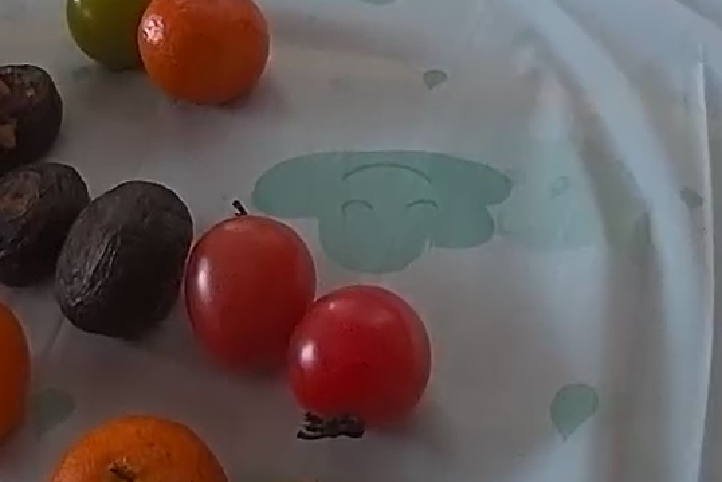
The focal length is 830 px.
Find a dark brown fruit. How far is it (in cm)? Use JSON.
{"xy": [117, 281], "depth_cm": 17.7}
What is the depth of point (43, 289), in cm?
20.7
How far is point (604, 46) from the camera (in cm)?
26.5
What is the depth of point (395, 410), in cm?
17.0
